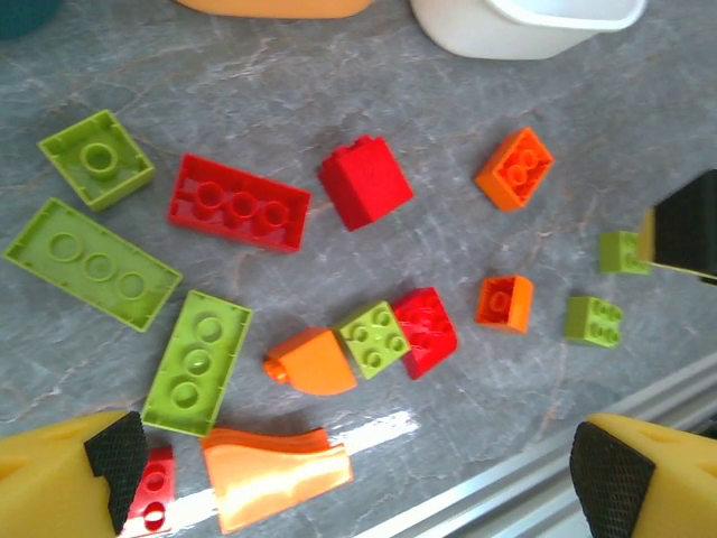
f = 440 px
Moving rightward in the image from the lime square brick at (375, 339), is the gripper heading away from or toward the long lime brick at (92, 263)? away from
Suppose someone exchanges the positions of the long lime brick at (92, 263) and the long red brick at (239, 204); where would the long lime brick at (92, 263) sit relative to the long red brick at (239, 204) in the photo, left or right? right
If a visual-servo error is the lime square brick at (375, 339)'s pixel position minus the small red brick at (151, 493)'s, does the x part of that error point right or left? right
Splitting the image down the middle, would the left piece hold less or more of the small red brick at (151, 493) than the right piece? more
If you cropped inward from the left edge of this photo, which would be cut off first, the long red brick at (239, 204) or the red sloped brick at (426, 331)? the long red brick
